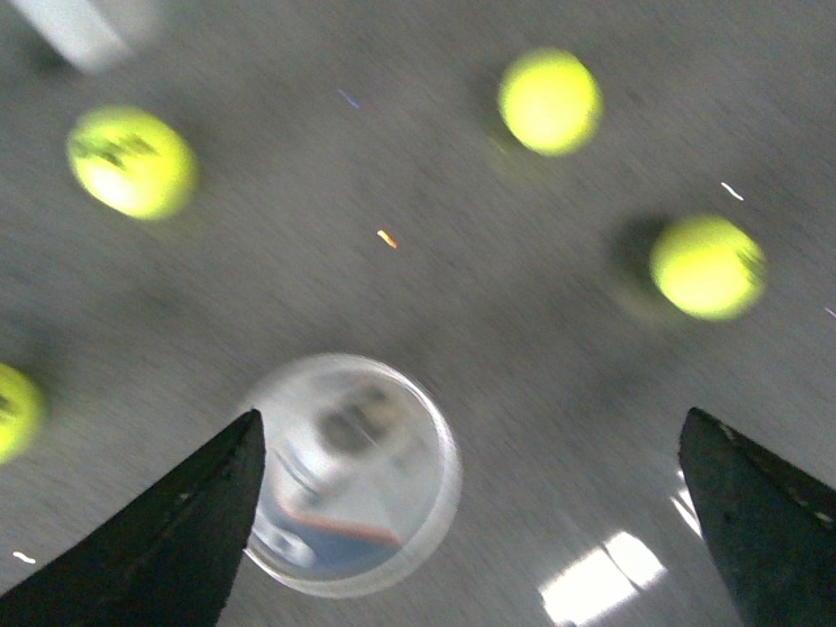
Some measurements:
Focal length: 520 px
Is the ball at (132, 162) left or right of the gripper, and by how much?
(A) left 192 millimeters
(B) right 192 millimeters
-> A
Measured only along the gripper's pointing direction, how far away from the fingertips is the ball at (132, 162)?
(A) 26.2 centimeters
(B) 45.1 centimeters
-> A
